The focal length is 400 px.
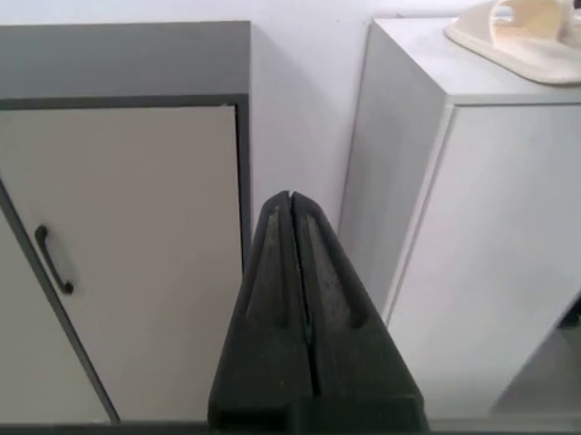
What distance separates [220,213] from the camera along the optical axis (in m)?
0.37

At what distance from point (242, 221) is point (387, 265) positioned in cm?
16.6

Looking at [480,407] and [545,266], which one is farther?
[480,407]

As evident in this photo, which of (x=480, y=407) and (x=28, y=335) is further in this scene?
(x=480, y=407)

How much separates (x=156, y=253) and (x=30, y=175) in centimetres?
13.1

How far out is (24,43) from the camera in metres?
0.39

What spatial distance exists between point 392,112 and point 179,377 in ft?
1.40

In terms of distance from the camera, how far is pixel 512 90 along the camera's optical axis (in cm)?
31.4

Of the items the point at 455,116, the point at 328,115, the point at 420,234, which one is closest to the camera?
the point at 455,116

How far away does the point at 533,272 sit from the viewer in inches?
17.00

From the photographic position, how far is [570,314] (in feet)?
1.88

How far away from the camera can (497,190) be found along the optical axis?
0.36 m

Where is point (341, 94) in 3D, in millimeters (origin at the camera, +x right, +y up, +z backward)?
(64, 158, -525)

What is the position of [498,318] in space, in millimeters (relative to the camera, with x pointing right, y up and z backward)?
(238, -117, -477)

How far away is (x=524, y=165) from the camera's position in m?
0.35

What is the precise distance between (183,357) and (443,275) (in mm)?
328

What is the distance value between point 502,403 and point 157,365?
1.757ft

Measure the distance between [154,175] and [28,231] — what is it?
143 millimetres

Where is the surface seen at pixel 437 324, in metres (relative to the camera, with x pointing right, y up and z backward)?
(0.169, -0.124, -0.476)

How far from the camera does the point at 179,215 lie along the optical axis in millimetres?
365

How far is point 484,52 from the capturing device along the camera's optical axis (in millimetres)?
363

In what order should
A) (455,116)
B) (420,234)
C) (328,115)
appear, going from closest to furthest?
(455,116) → (420,234) → (328,115)

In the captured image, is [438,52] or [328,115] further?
[328,115]
